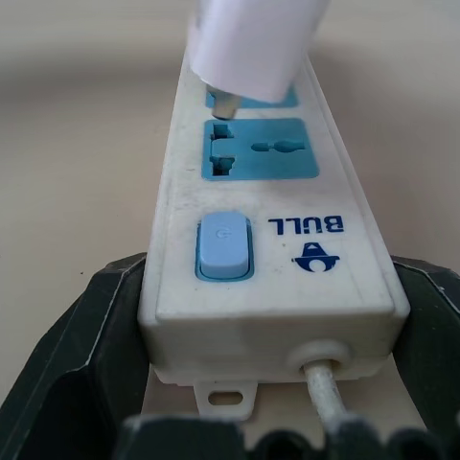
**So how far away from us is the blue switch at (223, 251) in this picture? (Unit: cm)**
roughly 7.9 centimeters

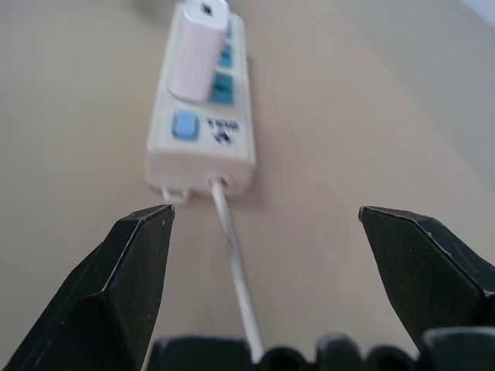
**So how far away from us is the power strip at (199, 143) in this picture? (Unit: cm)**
roughly 16.8 centimeters

